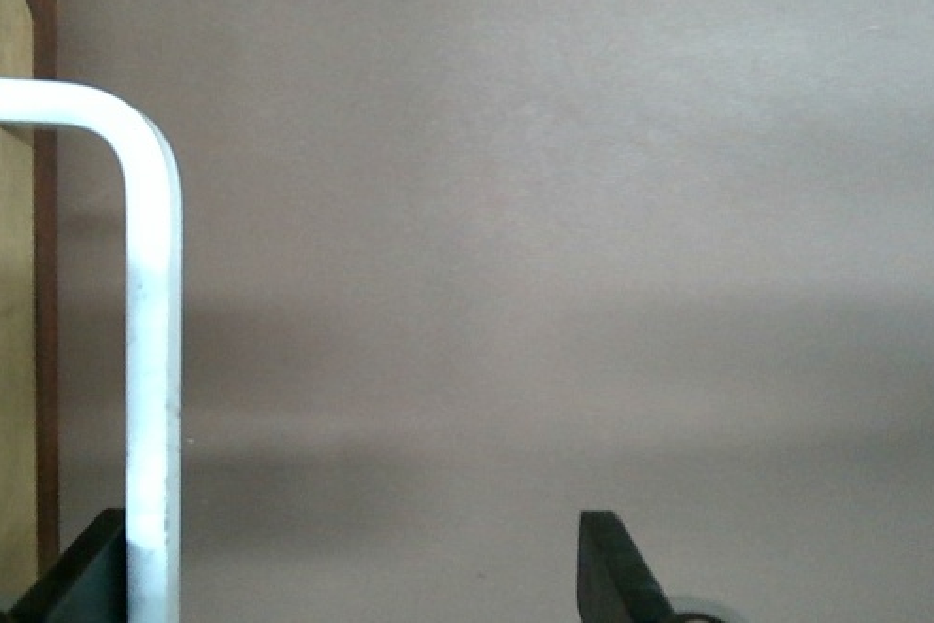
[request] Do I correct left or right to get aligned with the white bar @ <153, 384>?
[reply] That's left.
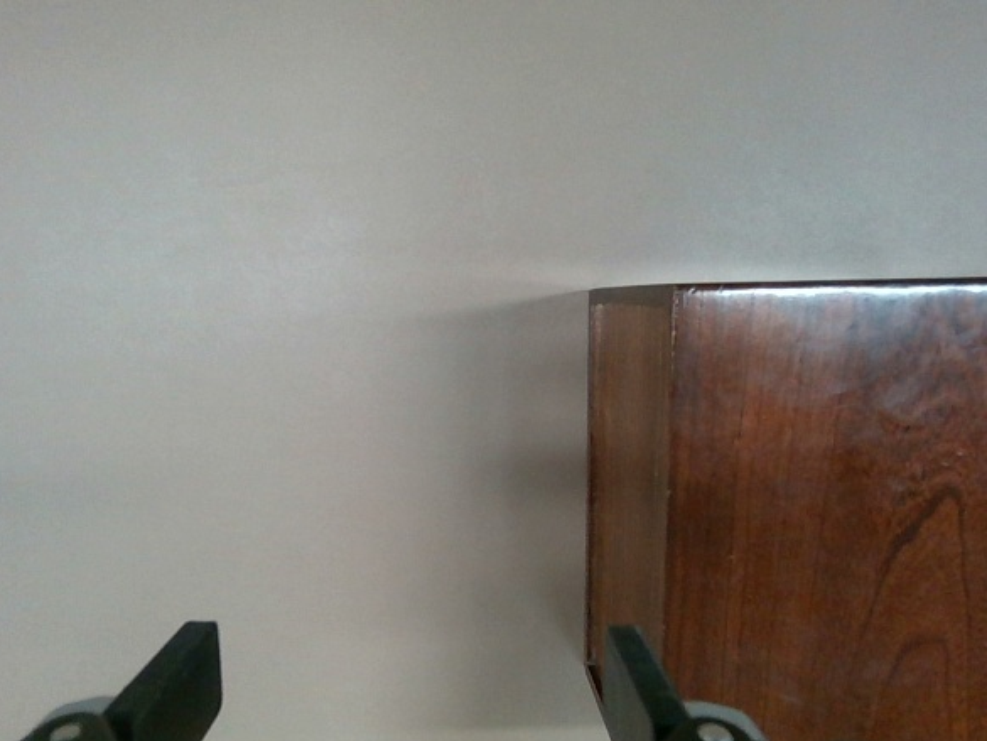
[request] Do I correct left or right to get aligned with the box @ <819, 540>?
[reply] That's right.
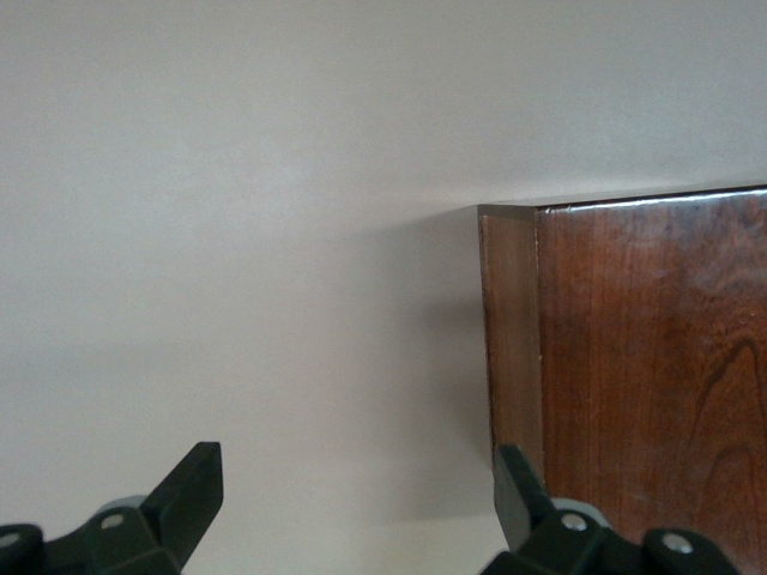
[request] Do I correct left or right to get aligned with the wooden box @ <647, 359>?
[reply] That's right.
